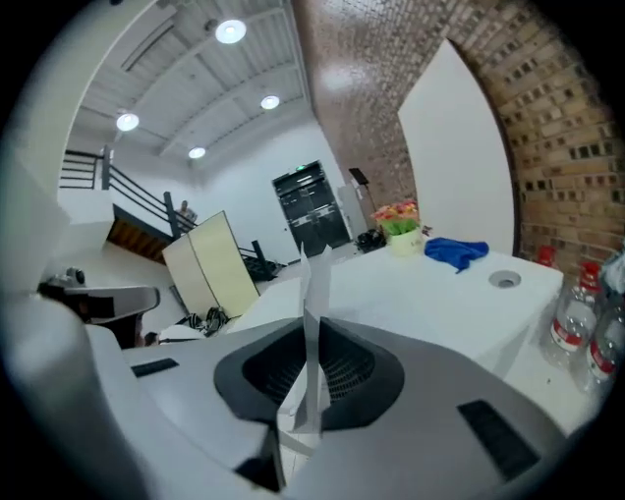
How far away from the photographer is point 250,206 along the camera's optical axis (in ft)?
17.32

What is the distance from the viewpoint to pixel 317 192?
16.773ft

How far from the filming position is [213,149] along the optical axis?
191.91 inches

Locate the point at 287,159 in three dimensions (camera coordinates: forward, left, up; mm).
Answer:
(4892, 924, 3316)

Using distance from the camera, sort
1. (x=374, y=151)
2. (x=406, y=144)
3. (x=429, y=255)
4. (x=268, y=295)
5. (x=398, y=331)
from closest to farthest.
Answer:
(x=398, y=331) → (x=429, y=255) → (x=268, y=295) → (x=406, y=144) → (x=374, y=151)

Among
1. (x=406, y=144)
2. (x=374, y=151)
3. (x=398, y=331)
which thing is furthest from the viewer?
(x=374, y=151)

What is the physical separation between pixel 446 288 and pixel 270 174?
589.0 cm

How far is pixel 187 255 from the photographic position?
2.28 metres

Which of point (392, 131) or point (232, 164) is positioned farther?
point (232, 164)

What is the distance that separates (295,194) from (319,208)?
103.7 centimetres

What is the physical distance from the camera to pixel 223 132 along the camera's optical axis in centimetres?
440.6

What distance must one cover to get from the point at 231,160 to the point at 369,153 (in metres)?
5.41

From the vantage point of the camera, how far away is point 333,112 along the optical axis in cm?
266.1

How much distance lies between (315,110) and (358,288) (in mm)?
5985

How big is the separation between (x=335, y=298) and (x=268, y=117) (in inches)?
273.42

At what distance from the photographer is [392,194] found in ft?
6.71

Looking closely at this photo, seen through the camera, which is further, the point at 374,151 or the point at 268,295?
the point at 374,151

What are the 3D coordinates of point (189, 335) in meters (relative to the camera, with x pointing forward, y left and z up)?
(1.143, 1.263, -0.884)

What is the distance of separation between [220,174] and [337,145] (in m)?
4.68

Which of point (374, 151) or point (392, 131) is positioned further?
point (374, 151)

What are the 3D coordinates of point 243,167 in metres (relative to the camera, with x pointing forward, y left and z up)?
(5.010, 2.699, 3.200)

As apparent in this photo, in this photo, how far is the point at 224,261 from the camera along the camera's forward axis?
228.0cm

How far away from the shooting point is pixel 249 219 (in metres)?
5.36
